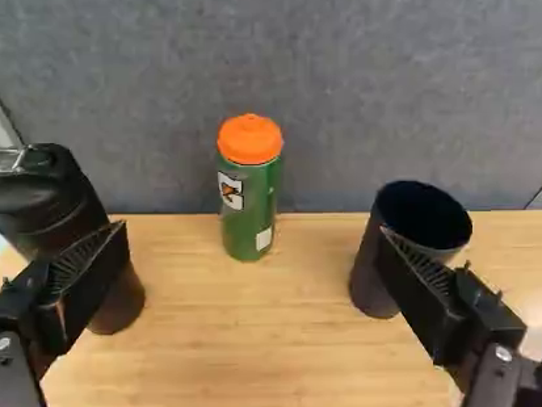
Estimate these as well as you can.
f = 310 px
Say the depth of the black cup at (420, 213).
13.9 inches
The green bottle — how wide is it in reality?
2.6 inches
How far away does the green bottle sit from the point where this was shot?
12.8 inches
